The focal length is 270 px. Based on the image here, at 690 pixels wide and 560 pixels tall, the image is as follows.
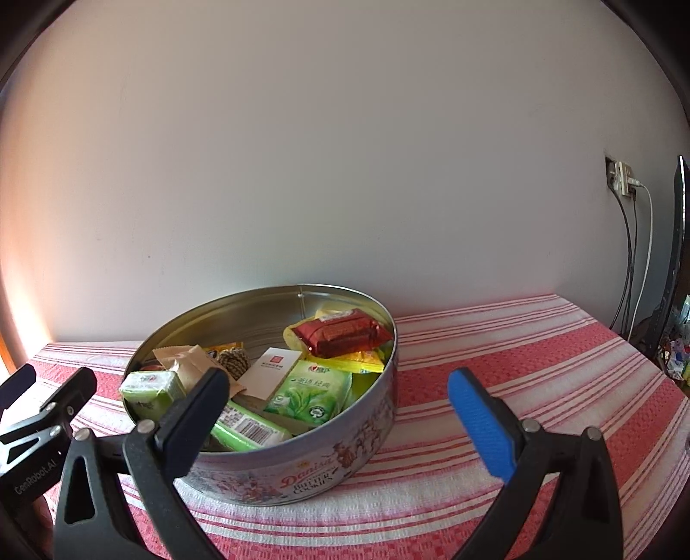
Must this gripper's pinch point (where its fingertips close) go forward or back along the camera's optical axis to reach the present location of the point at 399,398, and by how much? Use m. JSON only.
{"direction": "forward", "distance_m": 0.104}

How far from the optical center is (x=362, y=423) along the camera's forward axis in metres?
0.15

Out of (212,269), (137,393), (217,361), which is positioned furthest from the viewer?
(212,269)

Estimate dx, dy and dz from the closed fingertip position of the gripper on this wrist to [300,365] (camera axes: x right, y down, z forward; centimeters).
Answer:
(-3.2, 2.5, 10.4)

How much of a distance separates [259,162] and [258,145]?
0.02 m

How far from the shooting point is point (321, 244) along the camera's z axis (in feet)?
1.05

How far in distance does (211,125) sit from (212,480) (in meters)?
0.35

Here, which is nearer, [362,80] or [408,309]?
[362,80]

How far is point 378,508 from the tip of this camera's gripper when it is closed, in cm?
11.0

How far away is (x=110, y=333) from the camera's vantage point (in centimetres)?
36.0

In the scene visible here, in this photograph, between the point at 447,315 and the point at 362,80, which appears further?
the point at 447,315

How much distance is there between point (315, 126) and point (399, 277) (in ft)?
0.73

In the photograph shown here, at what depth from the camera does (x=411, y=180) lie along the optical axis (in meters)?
0.30

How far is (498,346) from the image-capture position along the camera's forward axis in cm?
27.5

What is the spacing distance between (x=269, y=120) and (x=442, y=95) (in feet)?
0.73

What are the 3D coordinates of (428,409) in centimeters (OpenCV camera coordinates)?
(8.4, 10.1, 21.4)

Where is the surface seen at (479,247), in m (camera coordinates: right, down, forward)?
(0.210, -0.073, 0.340)

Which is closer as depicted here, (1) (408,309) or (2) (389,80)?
(2) (389,80)

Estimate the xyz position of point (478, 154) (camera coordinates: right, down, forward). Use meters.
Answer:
(0.198, -0.196, 0.288)

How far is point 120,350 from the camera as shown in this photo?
33.9 cm

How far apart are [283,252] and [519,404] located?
0.31m

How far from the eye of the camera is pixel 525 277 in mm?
362

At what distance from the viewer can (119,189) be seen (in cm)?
26.8

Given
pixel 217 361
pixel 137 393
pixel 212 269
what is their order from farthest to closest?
pixel 212 269 → pixel 217 361 → pixel 137 393

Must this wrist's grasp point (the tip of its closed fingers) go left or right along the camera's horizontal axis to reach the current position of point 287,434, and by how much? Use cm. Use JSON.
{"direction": "left", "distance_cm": 2.9}

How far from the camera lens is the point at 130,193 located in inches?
10.70

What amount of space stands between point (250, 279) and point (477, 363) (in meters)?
0.29
